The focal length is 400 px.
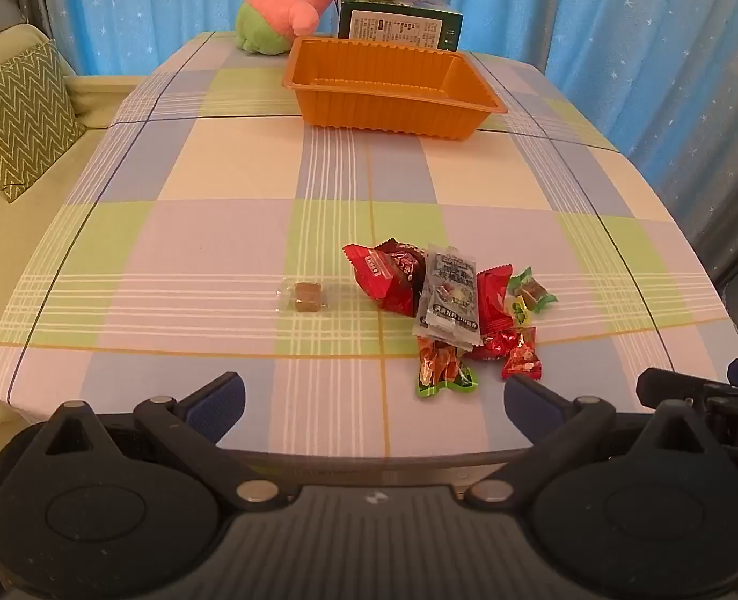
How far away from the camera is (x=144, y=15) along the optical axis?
85.4cm

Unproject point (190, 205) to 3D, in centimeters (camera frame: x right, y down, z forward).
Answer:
(-19.2, -10.0, 39.2)

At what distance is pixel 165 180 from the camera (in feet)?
1.35

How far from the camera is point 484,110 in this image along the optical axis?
1.375 feet

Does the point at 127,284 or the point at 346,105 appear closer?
the point at 127,284

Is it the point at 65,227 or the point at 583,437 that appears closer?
the point at 583,437

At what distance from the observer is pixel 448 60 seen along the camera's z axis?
0.54 meters

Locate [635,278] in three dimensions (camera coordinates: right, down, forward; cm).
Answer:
(30.0, -2.2, 38.0)

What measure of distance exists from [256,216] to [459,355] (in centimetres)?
24.0

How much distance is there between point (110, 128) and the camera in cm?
45.8

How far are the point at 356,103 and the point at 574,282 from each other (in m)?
0.31

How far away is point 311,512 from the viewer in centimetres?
5.7

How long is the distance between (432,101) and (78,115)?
1215mm

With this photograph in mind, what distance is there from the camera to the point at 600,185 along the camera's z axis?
48.2cm

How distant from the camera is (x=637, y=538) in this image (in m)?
0.04

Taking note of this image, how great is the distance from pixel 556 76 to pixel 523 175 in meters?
0.65
